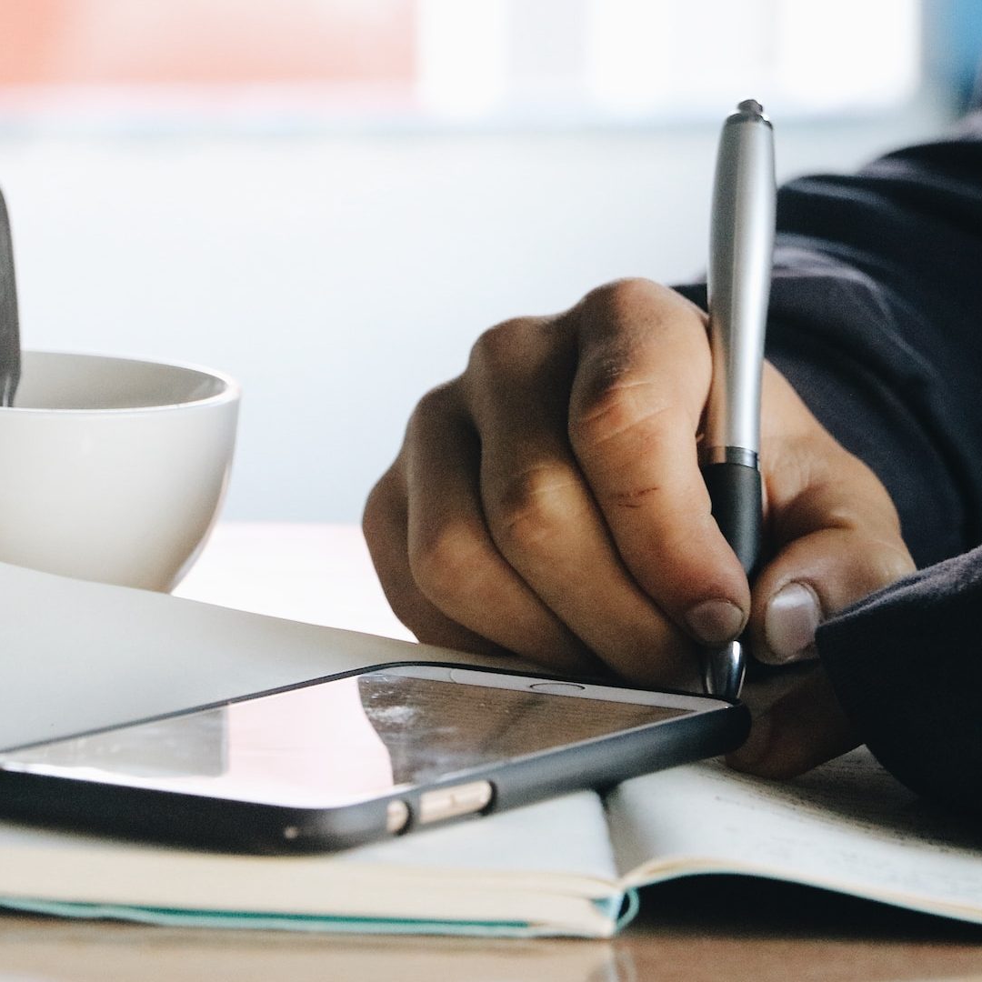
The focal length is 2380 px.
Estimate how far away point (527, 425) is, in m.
0.550
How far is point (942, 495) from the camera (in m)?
0.680
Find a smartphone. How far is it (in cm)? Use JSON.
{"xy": [354, 757], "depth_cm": 41.8}
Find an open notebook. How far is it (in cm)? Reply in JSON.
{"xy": [448, 870], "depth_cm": 38.6}
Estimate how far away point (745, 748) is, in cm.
46.6
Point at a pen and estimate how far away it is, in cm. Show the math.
Location: (738, 356)
Edges: (727, 697), (748, 100)
Span in pixels = sqrt((748 - 727)^2 + (697 - 100)^2) = 597 px
Physical span: about 14.0 cm
Distance from the camera = focal length * physical span / span in pixels = 2380 * 14.0 / 597 = 55.8 cm
